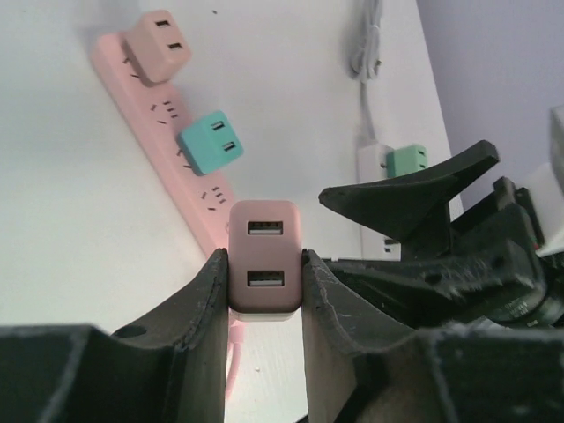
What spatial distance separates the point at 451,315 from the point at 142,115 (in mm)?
264

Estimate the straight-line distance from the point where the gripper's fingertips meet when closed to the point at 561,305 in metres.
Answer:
0.187

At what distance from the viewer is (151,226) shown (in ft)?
1.058

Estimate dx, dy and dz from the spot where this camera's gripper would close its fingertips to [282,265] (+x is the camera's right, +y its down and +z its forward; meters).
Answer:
(0.006, 0.000, -0.020)

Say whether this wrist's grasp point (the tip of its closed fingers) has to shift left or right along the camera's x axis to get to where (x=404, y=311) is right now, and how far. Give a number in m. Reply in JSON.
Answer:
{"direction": "right", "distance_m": 0.076}

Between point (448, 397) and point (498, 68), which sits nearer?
point (448, 397)

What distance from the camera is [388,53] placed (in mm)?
619

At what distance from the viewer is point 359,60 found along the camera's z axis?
533mm

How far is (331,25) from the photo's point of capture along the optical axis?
533mm

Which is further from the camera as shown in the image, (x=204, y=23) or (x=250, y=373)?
(x=204, y=23)

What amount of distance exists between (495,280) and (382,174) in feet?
1.096

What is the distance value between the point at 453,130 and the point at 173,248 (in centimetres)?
63.3

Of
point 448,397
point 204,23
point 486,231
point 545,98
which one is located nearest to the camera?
point 448,397

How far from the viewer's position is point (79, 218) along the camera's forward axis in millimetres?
287

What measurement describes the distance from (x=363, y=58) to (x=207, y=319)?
0.513 m

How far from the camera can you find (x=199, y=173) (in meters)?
0.319

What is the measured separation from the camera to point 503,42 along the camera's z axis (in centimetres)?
67.0

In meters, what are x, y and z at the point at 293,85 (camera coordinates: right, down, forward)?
(0.014, -0.155, 0.465)

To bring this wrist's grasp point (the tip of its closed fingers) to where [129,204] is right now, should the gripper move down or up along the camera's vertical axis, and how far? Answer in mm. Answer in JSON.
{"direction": "up", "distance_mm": 24}

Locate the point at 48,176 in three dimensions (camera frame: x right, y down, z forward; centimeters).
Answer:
(-17.5, -2.6, 27.7)

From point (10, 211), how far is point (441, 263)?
283 millimetres

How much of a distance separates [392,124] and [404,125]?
0.126 ft

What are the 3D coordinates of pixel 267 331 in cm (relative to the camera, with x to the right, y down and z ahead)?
(-1.5, 12.3, 38.5)

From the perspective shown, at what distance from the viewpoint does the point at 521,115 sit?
0.669 meters

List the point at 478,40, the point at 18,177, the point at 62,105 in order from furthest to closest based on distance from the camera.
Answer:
the point at 478,40 → the point at 62,105 → the point at 18,177

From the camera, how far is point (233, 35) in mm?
414

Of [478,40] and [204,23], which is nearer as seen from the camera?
[204,23]
